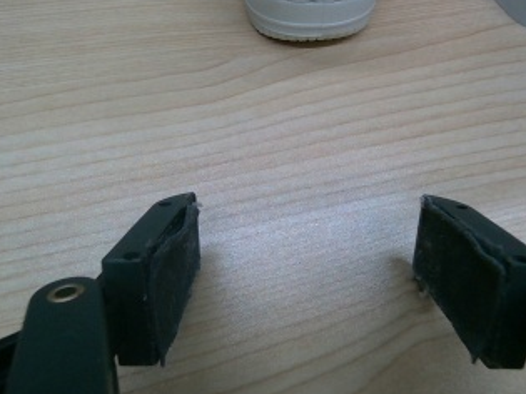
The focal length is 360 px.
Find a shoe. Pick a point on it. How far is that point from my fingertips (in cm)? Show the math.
Where the fingertips would meet: pixel (306, 219), depth ≈ 11.2 cm
Shoe: pixel (294, 19), depth ≈ 14.2 cm
Forward = object depth - fingertip depth = 14.2 - 11.2 = 3.0 cm
Right of the fingertips ≈ -0.2 cm
Down from the fingertips ≈ -7.7 cm
Distance = sqrt(forward^2 + right^2 + down^2) = sqrt(3.0^2 + (-0.2)^2 + (-7.7)^2) = 8.3 cm
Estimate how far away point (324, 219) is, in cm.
11.4
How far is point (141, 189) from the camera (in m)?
0.119
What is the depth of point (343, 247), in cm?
10.9
